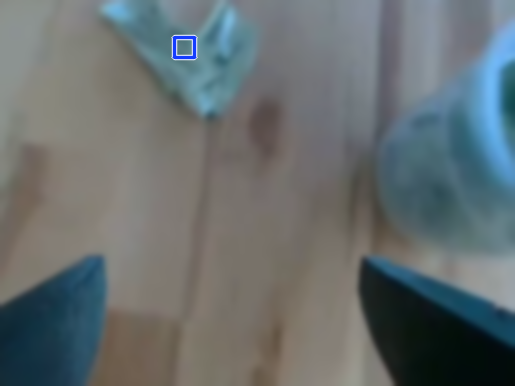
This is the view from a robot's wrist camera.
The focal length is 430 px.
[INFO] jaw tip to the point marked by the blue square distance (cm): 13.9
